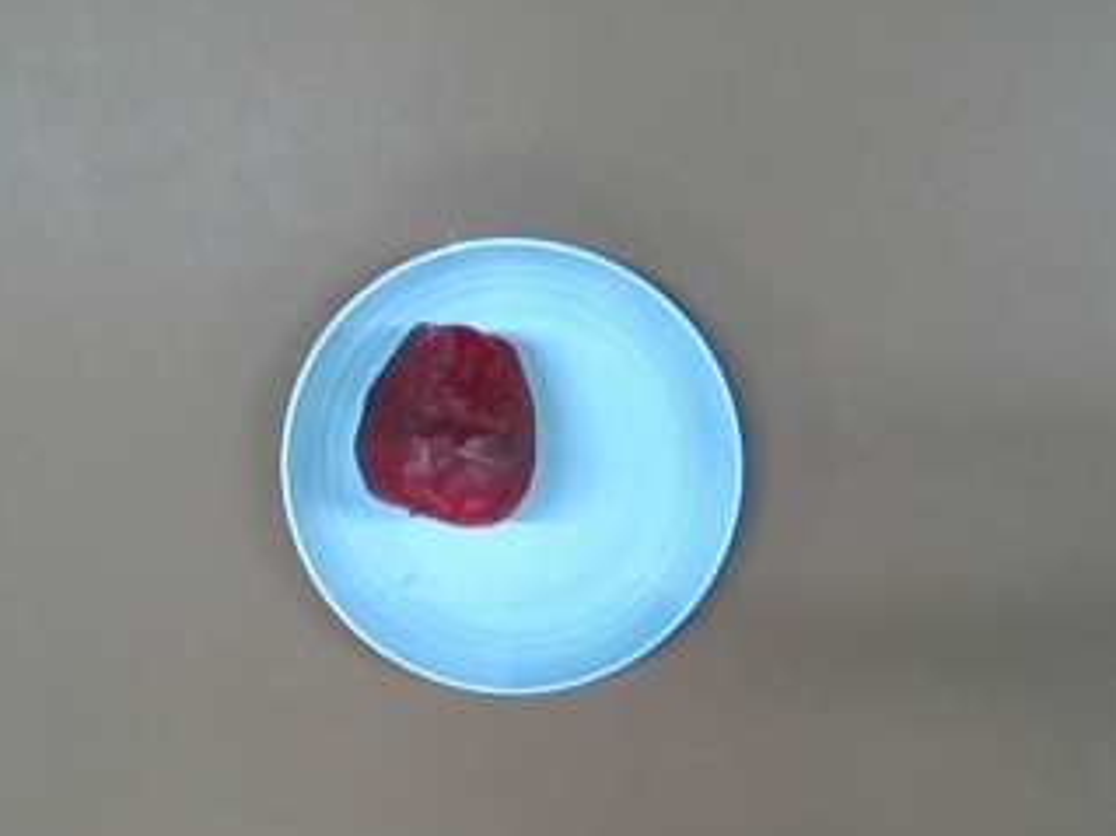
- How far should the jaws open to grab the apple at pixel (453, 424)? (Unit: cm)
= 7
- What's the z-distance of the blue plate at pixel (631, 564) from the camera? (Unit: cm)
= 61
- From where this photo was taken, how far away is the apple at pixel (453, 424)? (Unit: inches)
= 21
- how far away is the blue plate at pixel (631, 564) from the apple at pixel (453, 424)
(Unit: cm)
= 12
